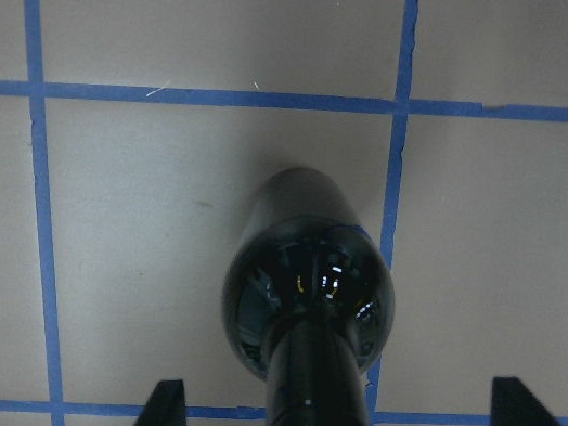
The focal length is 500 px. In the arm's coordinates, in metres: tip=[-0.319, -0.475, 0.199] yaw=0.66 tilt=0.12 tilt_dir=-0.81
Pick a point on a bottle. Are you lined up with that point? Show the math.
Bottle: at (308, 292)
Where the gripper would land: (309, 227)
Gap right in the image ≈ -0.007 m
Gap up in the image ≈ 0.026 m, ignoring height (the point only appears below the landing spot because of the viewpoint)
Image right, in the arm's axes = (cos(yaw), sin(yaw)) = (cos(0.66), sin(0.66)) = (0.790, 0.613)
Image up, in the arm's axes = (-sin(yaw), cos(yaw)) = (-0.613, 0.790)
Move = gap right × image right + gap up × image up = -0.007 × (0.790, 0.613) + 0.026 × (-0.613, 0.790) = (-0.021, 0.016) m
Goal = tip + move = (-0.319, -0.475) + (-0.021, 0.016) = (-0.340, -0.459) m
Distance to move = √((-0.021)² + 0.016²) = 0.026 m
Lined up (within 0.02 m)? 0.026 ≥ 0.02, so no
